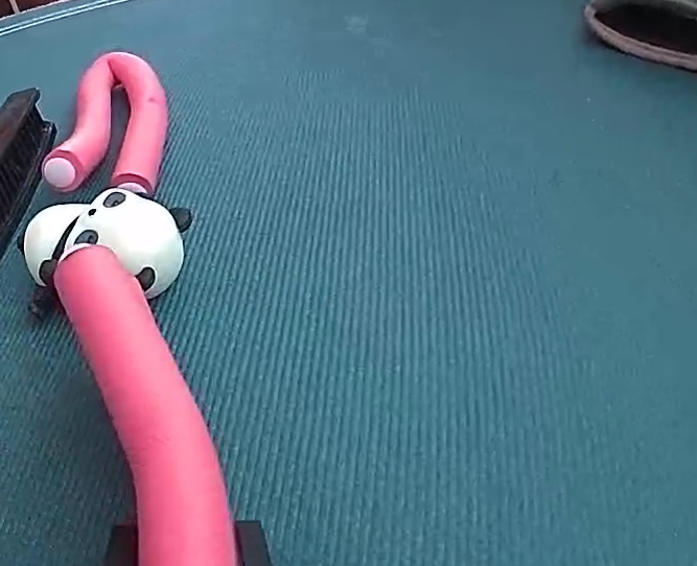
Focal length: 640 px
In this picture, how far from the camera is the pink foam rod at (168, 506) in meters? No need to be exact. Number only.
0.09
How far from the pink foam rod at (168, 506) is the point at (77, 350) in meters? No need to be exact. Number only.
0.09
What distance is the point at (291, 564) from the camera at in meters? No need to be exact. Number only.
0.12
How far is the point at (291, 564) to the point at (388, 527) in meters? No need to be exact. Number only.
0.02
